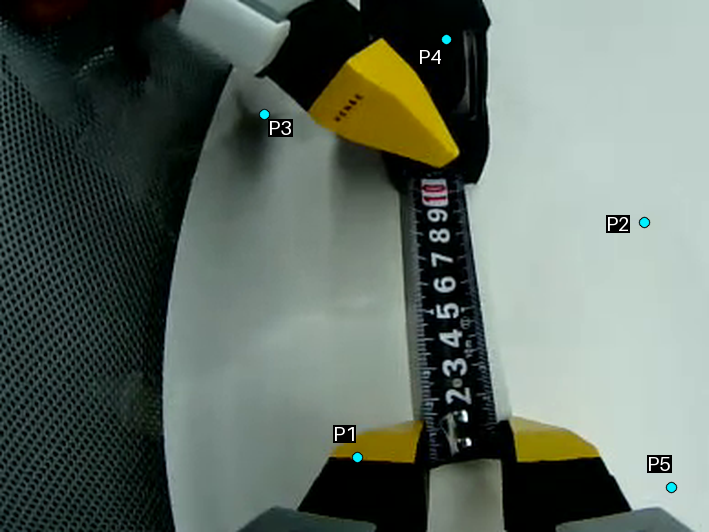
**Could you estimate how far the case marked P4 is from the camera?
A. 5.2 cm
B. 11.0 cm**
B.

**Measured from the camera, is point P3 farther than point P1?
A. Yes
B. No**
A.

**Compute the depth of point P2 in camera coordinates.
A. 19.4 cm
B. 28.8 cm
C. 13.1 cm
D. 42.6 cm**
C.

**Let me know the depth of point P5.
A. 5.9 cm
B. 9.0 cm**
B.

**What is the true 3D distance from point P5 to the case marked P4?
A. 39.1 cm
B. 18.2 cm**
B.

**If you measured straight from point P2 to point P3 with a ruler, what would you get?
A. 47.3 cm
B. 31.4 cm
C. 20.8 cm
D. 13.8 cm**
C.

